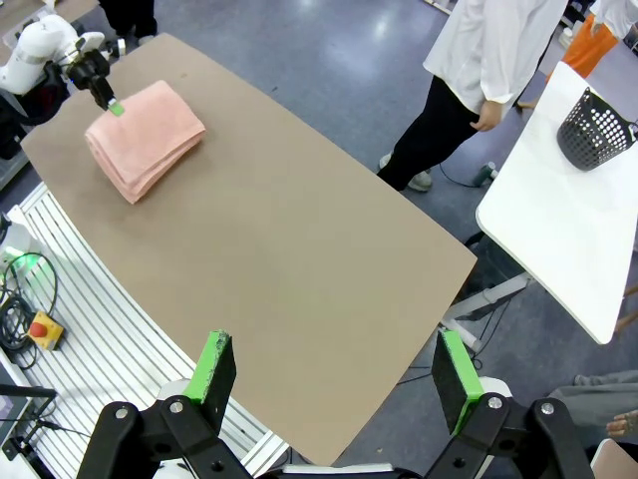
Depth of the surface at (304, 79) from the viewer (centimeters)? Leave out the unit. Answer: 211.5
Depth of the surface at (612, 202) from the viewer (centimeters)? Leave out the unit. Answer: 100.4
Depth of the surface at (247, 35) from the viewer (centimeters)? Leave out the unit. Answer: 222.5
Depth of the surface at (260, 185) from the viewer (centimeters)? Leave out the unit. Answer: 81.9
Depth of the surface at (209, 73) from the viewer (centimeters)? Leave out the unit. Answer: 93.0
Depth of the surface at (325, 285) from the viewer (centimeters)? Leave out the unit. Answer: 75.3
